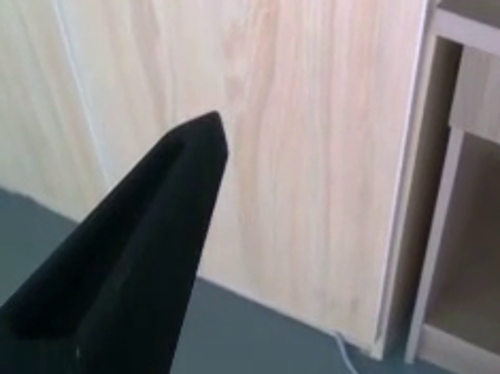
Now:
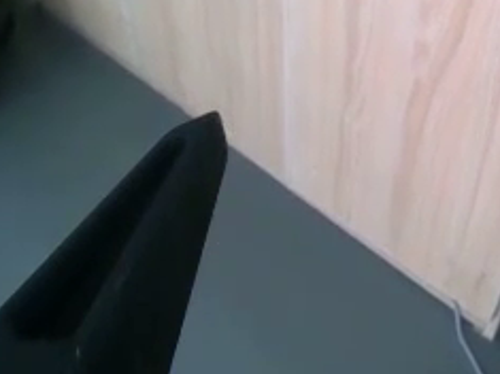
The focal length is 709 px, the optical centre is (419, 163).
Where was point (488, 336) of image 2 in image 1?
[376, 357]
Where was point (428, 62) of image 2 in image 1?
[246, 99]
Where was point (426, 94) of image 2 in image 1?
[252, 132]
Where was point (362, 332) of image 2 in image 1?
out of view
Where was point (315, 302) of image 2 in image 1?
[184, 366]
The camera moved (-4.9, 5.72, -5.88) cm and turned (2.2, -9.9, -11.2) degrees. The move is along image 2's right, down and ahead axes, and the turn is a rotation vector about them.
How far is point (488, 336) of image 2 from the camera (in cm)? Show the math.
Match in image 1: (376, 357)
Lens distortion: small
Corrected for the turn = (376, 357) rotated by (-2.2, 9.9, 11.2) degrees = (458, 386)
Parallax in y = 386 - 336 = 50 px
Pixels from centre = 386 - 163 = 223 px
Depth = (focal length * move down - pixels from centre * move ahead) / parallax = (709 * 5.72 - 223 * (-5.88)) / 50 = (4055.48 - (-1311.24)) / 50 = 5366.72 / 50 = 107.3 cm
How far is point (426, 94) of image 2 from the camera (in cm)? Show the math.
Match in image 1: (252, 132)
Lens distortion: small
Corrected for the turn = (252, 132) rotated by (-2.2, 9.9, 11.2) degrees = (383, 140)
Parallax in y = 140 - 94 = 46 px
Pixels from centre = 140 - 163 = -23 px
Depth = (focal length * move down - pixels from centre * move ahead) / parallax = (709 * 5.72 - (-23) * (-5.88)) / 46 = (4055.48 - 135.24) / 46 = 3920.24 / 46 = 85.2 cm
